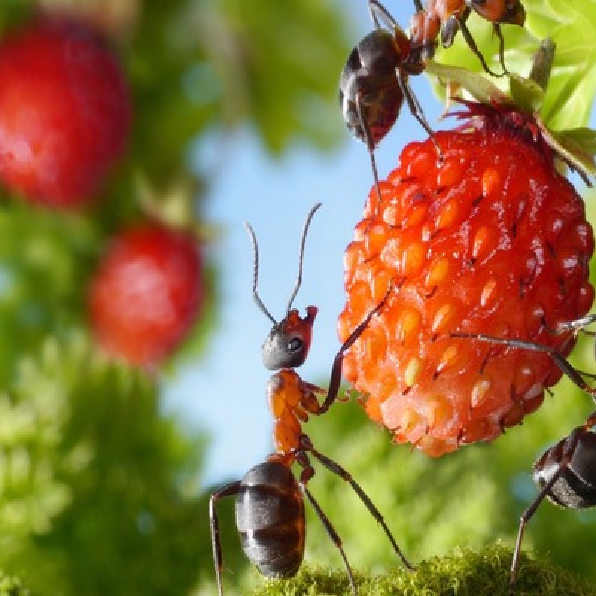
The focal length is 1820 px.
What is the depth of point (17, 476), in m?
0.084
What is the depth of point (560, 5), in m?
0.059
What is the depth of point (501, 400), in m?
0.056
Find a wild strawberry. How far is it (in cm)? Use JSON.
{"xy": [464, 280], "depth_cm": 5.6}
